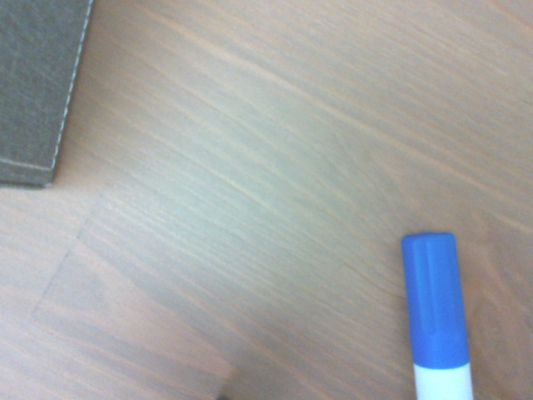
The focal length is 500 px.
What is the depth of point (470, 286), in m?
0.15
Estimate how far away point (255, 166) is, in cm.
15.2
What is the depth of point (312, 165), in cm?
15.3
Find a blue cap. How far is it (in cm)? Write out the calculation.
Position in the image: (435, 309)
Edges: (427, 233), (442, 368)
Span in the image = sqrt((442 - 427)^2 + (368 - 233)^2) = 136 px
Real span ≈ 3.7 cm
Depth = focal length * real span / span in the image = 500 * 3.7 / 136 = 13.6 cm
